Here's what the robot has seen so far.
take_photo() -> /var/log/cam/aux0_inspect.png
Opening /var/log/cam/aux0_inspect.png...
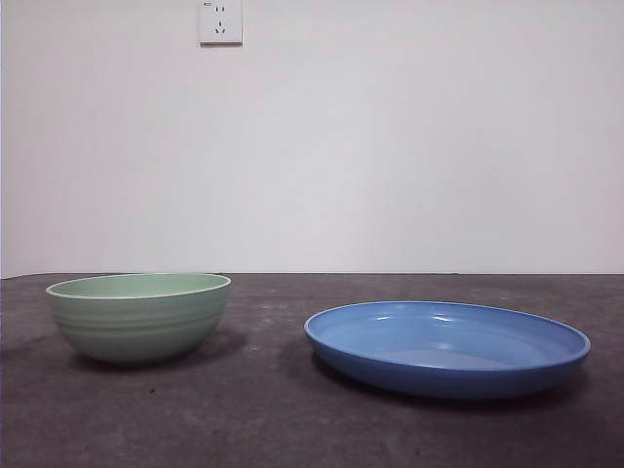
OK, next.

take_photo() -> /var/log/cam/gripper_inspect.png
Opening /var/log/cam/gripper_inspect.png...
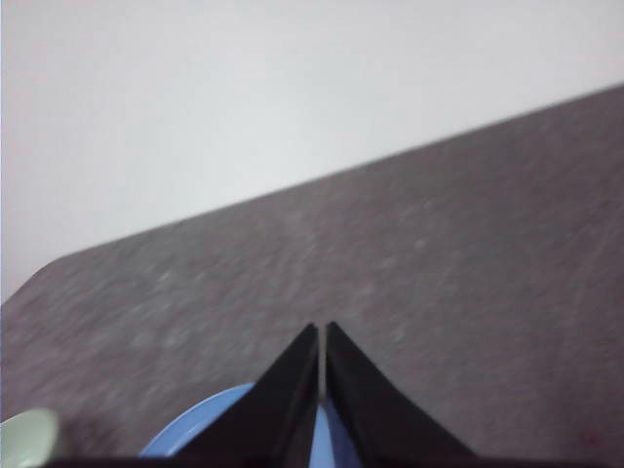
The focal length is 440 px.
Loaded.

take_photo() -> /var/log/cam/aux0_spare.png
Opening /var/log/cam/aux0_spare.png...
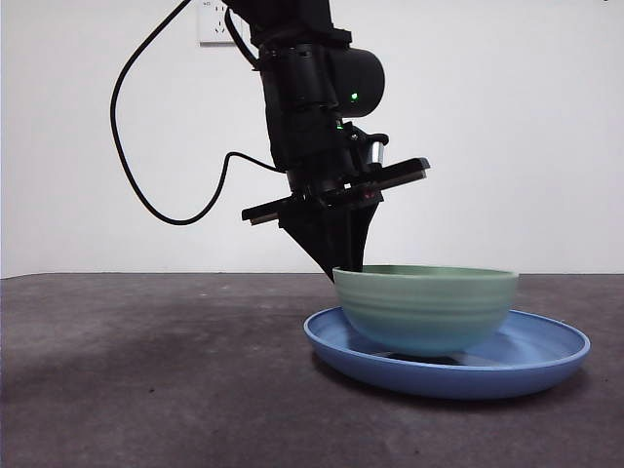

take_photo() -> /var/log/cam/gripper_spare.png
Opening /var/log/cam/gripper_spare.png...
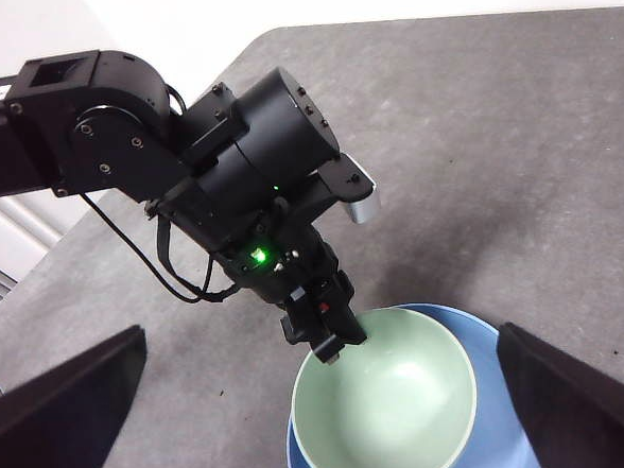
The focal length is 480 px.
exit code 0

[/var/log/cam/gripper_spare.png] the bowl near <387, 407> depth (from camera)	0.382 meters.
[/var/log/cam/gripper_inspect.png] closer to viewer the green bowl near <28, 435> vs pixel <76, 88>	The green bowl near <28, 435>.
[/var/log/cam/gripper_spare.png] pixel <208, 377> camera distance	0.497 meters.
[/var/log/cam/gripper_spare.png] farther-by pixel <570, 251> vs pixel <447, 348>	0.060 meters.
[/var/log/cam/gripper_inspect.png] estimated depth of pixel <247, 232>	0.722 meters.
